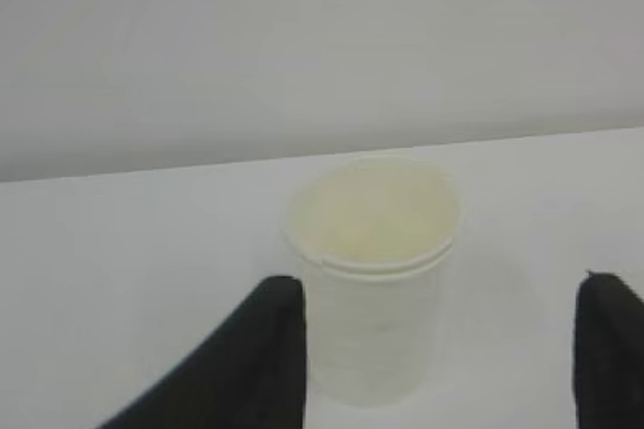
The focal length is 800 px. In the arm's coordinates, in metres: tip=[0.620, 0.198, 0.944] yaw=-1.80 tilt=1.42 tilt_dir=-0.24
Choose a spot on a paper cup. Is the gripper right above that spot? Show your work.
Paper cup: pixel (373, 273)
Spot straight below the gripper: below the image
Offset right in the image ≈ -0.013 m
Offset up in the image ≈ 0.135 m
Image right, in the arm's axes = (cos(yaw), sin(yaw)) = (cos(-1.80), sin(-1.80)) = (-0.227, -0.974)
Image up, in the arm's axes = (-sin(yaw), cos(yaw)) = (0.974, -0.227)
Move = offset right · image right + offset up · image up = -0.013 · (-0.227, -0.974) + 0.135 · (0.974, -0.227) = (0.134, -0.018) m
New position = tip + move = (0.620, 0.198) + (0.134, -0.018) = (0.754, 0.180) m
Length of the move = √(0.134² + (-0.018)²) = 0.135 m
Lined up (within 0.02 m)? 0.135 ≥ 0.02, so no
